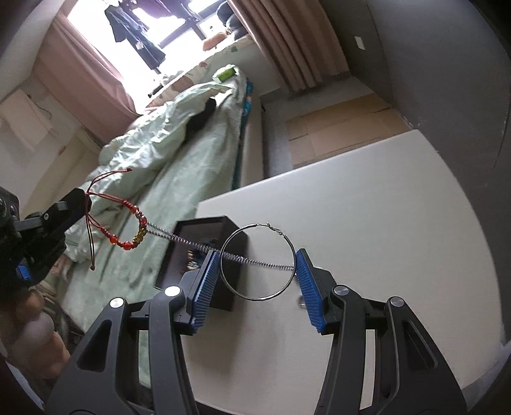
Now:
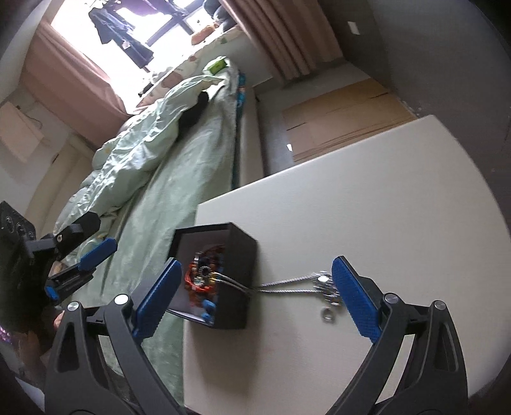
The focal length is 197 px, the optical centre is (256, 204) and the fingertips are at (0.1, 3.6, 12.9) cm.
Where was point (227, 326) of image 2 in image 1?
[215, 307]
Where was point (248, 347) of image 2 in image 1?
[233, 327]
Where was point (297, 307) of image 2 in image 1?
[277, 294]
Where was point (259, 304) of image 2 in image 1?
[245, 289]
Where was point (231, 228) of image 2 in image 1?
[225, 220]
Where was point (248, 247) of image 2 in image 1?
[239, 240]
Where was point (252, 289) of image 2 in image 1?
[239, 276]
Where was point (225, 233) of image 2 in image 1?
[219, 225]
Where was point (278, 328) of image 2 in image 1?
[259, 311]
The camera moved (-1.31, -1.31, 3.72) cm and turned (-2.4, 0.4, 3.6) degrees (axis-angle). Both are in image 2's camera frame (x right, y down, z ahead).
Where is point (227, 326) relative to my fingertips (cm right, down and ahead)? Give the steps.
Match in image 1: (215, 307)
Lens distortion: too large to triangulate
Depth by eye ~ 17.2 cm
Right of the camera ~ -3.0 cm
Down from the camera ~ 12.4 cm
Offset = (right, down, depth) - fingertips = (-3.0, 12.4, 17.2) - (0.1, 3.6, 12.9) = (-3.1, 8.8, 4.3) cm
If I closed now, would that point be between the fingertips? no
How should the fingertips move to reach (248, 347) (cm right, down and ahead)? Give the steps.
Match in image 1: (233, 327)
Lens distortion: too large to triangulate
Depth by eye ~ 18.1 cm
Right of the camera ~ -0.9 cm
Down from the camera ~ 16.3 cm
Offset = (right, down, depth) - fingertips = (-0.9, 16.3, 18.1) - (0.1, 3.6, 12.9) = (-1.0, 12.7, 5.2) cm
If I closed now, would that point be between the fingertips? no
